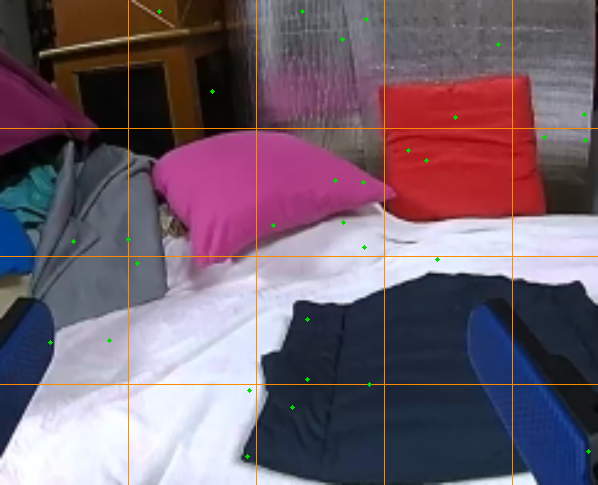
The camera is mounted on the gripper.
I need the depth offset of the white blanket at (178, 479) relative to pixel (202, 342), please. -8.8 in
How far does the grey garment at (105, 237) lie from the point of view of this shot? 34.3 in
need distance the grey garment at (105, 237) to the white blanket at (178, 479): 20.3 in
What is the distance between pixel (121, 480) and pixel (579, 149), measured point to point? 49.8 in
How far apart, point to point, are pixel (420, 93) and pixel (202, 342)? 32.9 in
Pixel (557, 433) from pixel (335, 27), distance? 49.0 in
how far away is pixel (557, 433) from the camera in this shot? 3.3 in
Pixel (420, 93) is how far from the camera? 47.1 in
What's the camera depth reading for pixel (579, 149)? 46.0 in
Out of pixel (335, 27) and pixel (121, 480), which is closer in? Pixel (121, 480)
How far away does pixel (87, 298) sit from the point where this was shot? 31.6 in
